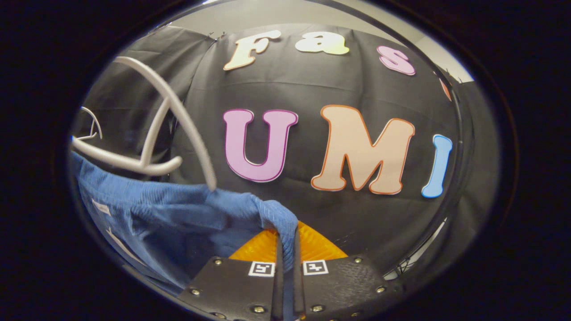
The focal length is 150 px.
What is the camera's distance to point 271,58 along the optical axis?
45.7 centimetres

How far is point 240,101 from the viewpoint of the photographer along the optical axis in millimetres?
487

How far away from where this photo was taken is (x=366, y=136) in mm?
391

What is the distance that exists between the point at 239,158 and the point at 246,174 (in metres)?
0.071

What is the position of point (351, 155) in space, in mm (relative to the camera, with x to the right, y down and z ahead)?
(207, -32, 413)

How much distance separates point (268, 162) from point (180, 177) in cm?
47.6

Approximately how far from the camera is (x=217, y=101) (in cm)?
51.3

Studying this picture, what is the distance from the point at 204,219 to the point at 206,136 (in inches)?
20.49

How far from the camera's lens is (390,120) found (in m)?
0.360

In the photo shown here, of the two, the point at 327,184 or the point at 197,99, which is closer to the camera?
the point at 327,184

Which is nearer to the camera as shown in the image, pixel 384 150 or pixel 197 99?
pixel 384 150

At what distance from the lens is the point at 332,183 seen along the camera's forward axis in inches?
17.47

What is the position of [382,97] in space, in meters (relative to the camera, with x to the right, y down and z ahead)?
(0.344, -0.270, 0.368)

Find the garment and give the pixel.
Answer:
(178, 214)

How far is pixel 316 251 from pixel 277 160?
40.5 centimetres

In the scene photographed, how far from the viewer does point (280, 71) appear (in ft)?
1.480

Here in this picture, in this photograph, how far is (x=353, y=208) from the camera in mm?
441

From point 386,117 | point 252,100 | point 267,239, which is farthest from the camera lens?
point 252,100
